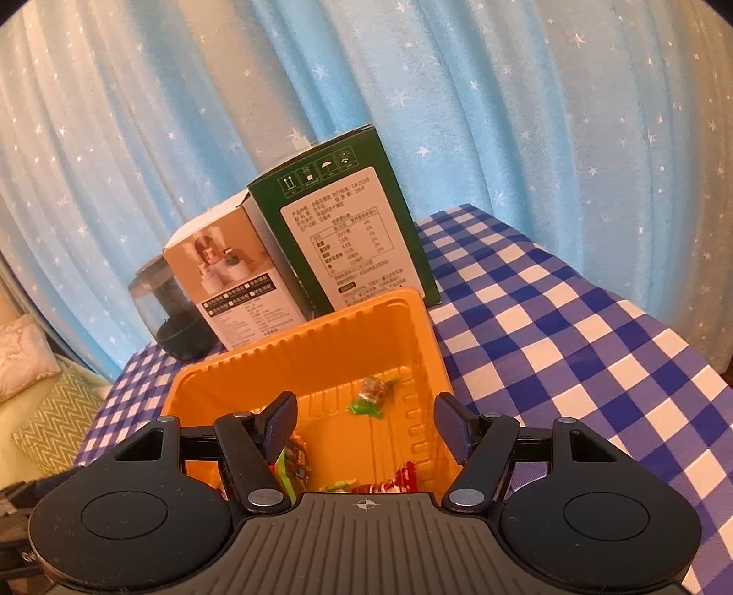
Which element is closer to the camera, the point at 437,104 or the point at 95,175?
the point at 437,104

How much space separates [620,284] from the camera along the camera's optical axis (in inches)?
24.94

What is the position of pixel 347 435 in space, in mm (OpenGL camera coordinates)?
(-15, -100, -276)

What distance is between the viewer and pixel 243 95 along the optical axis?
0.449 meters

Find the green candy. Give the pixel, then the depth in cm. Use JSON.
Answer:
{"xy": [371, 394], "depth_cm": 28.2}

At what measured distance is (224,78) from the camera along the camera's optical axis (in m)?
0.428

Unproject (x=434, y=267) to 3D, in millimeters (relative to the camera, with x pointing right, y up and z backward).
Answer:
(89, 64, -438)

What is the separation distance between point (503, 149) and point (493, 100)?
0.099 metres

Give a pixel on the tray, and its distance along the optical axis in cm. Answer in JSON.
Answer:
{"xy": [298, 353], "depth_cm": 30.9}

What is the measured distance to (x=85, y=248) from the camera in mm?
737

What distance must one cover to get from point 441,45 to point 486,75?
99 millimetres

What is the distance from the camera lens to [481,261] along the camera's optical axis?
15.88 inches

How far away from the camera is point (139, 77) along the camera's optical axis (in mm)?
461

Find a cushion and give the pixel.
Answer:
(55, 417)

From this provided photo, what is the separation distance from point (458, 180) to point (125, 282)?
3.001 feet

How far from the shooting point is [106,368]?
110.3 cm

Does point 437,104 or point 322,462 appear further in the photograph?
point 437,104

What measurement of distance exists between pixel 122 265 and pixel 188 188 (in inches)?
14.67

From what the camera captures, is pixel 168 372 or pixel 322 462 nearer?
pixel 322 462

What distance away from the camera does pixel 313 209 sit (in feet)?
0.978
